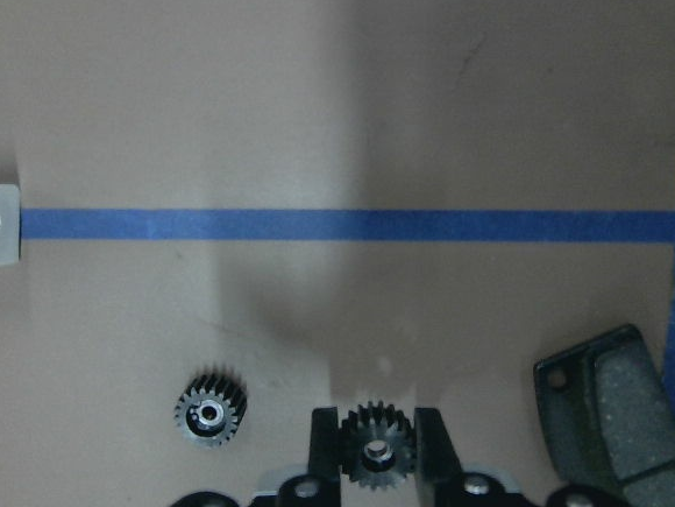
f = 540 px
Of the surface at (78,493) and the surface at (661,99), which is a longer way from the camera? The surface at (78,493).
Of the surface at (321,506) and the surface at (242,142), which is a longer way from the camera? The surface at (242,142).
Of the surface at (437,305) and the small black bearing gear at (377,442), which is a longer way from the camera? The surface at (437,305).
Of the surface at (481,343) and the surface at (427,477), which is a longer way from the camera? The surface at (481,343).
